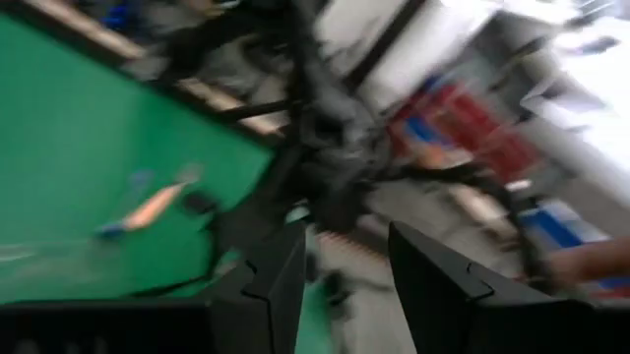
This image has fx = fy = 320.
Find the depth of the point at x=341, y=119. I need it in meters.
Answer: 0.343 meters
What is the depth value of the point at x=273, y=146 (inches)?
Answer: 33.8 inches
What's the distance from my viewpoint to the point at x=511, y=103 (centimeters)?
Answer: 393.9 centimeters
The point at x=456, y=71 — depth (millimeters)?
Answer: 4220 millimeters
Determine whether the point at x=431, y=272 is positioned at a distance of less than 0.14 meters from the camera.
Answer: Yes
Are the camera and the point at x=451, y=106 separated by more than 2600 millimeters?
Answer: Yes
